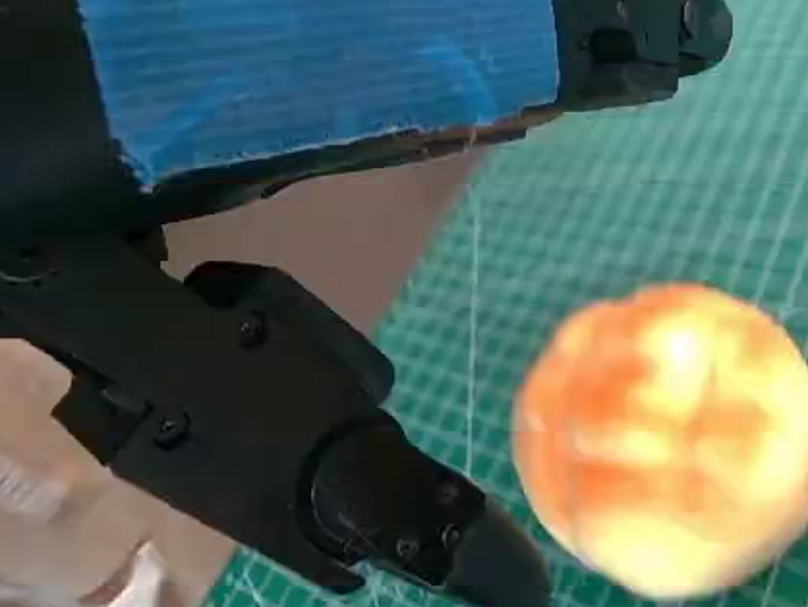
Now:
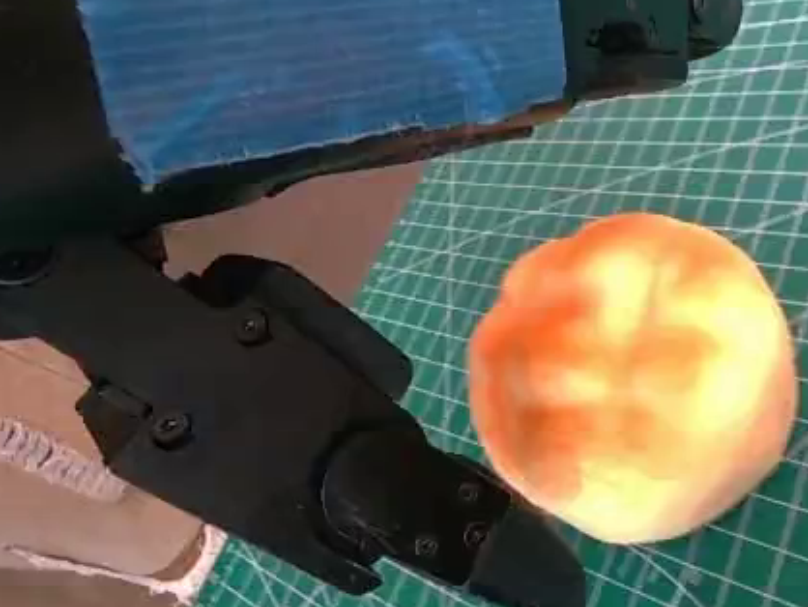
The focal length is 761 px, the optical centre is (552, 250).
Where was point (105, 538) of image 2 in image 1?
[30, 557]
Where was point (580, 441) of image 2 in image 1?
[636, 500]
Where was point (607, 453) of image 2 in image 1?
[662, 513]
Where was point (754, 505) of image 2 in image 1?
[780, 573]
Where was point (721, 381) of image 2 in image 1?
[775, 454]
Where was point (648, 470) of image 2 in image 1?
[702, 532]
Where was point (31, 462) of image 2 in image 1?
out of view
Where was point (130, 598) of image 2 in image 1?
out of view
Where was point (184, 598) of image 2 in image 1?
out of view
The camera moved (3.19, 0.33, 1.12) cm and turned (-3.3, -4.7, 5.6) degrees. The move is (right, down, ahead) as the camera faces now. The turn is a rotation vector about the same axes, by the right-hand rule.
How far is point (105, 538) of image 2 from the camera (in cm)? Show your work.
Same point in image 1: (30, 557)
Lens distortion: small
With the camera's turn undone = (30, 557) rotated by (3.3, 4.7, -5.6) degrees = (155, 537)
Disparity in x = 155 - 105 = 50 px
Pixels from centre = 155 - 552 = -397 px
Depth = (focal length * move right - pixels from centre * move ahead) / disparity = (761 * 3.19 - (-397) * 1.12) / 50 = (2427.59 - (-444.64)) / 50 = 2872.23 / 50 = 57.4 cm
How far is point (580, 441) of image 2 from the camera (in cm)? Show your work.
Same point in image 1: (636, 500)
Lens distortion: small
With the camera's turn undone = (636, 500) rotated by (3.3, 4.7, -5.6) degrees = (720, 443)
Disparity in x = 720 - 580 = 140 px
Pixels from centre = 720 - 552 = 168 px
Depth = (focal length * move right - pixels from centre * move ahead) / disparity = (761 * 3.19 - 168 * 1.12) / 140 = (2427.59 - 188.16) / 140 = 2239.43 / 140 = 16.0 cm
